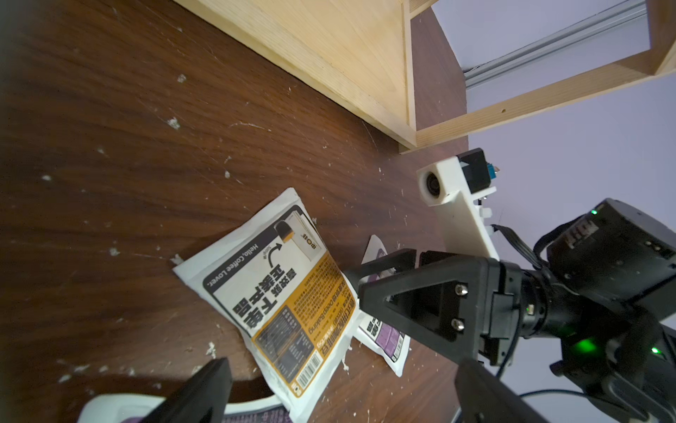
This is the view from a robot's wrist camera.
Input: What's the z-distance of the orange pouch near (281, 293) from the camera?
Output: 158 millimetres.
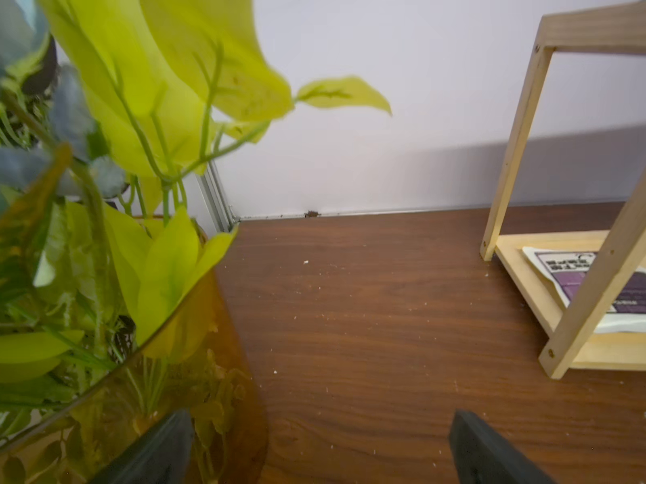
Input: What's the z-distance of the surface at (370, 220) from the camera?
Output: 493 millimetres.
